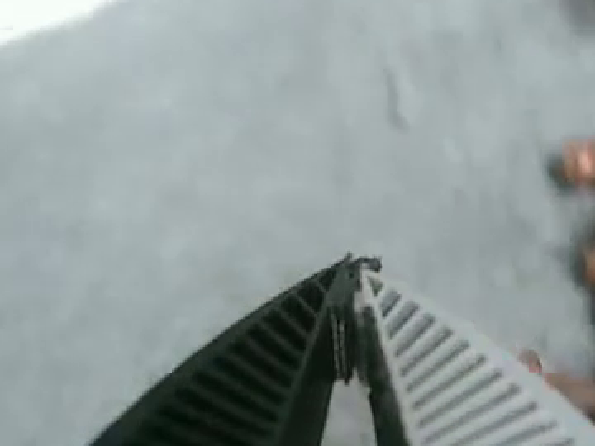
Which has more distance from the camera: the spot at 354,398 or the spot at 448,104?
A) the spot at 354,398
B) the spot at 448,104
B
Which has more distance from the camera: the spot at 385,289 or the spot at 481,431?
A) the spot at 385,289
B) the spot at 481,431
A
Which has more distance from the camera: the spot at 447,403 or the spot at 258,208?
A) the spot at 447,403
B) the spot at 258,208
B
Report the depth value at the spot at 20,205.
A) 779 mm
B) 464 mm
B
